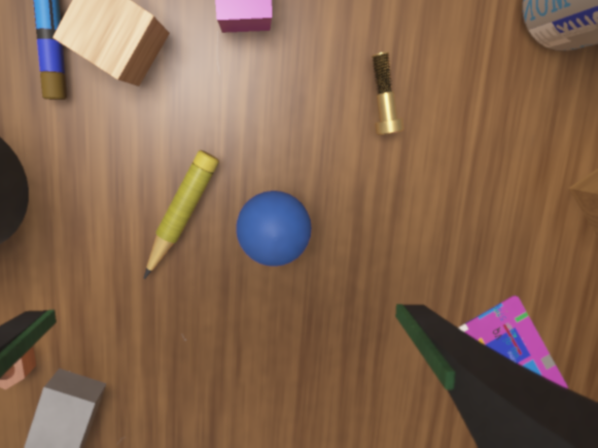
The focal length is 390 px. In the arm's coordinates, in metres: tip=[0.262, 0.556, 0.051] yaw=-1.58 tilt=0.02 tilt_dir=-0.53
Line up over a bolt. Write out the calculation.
Bolt: at (385, 97)
Going straight down, the gripper lands at: (241, 223)
Offset right in the image ~ 0.080 m
Offset up in the image ~ 0.068 m
Image right, in the arm's axes = (cos(yaw), sin(yaw)) = (cos(-1.58), sin(-1.58)) = (-0.009, -1.000)
Image up, in the arm's axes = (-sin(yaw), cos(yaw)) = (1.000, -0.009)
Move = offset right * image right + offset up * image up = 0.080 * (-0.009, -1.000) + 0.068 * (1.000, -0.009) = (0.067, -0.081) m
New position = tip + move = (0.262, 0.556) + (0.067, -0.081) = (0.329, 0.475) m
Distance to move = sqrt(0.067**2 + (-0.081)**2) = 0.105 m
Lined up before moving (within 0.02 m)? 0.105 >= 0.02, so no
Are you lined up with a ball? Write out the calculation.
Ball: at (273, 228)
Going straight down, the gripper lands at: (241, 223)
Offset right in the image ~ 0.016 m
Offset up in the image ~ 0.000 m
Image right, in the arm's axes = (cos(yaw), sin(yaw)) = (cos(-1.58), sin(-1.58)) = (-0.009, -1.000)
Image up, in the arm's axes = (-sin(yaw), cos(yaw)) = (1.000, -0.009)
Move = offset right * image right + offset up * image up = 0.016 * (-0.009, -1.000) + 0.000 * (1.000, -0.009) = (0.000, -0.016) m
New position = tip + move = (0.262, 0.556) + (0.000, -0.016) = (0.262, 0.540) m
Distance to move = sqrt(0.000**2 + (-0.016)**2) = 0.016 m
Lined up (within 0.02 m)? 0.016 < 0.02, so yes
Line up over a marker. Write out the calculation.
Marker: at (182, 206)
Going straight down, the gripper lands at: (241, 223)
Offset right in the image ~ -0.035 m
Offset up in the image ~ 0.007 m
Image right, in the arm's axes = (cos(yaw), sin(yaw)) = (cos(-1.58), sin(-1.58)) = (-0.009, -1.000)
Image up, in the arm's axes = (-sin(yaw), cos(yaw)) = (1.000, -0.009)
Move = offset right * image right + offset up * image up = -0.035 * (-0.009, -1.000) + 0.007 * (1.000, -0.009) = (0.007, 0.035) m
New position = tip + move = (0.262, 0.556) + (0.007, 0.035) = (0.269, 0.591) m
Distance to move = sqrt(0.007**2 + 0.035**2) = 0.036 m
Lined up before moving (within 0.02 m)? 0.036 >= 0.02, so no
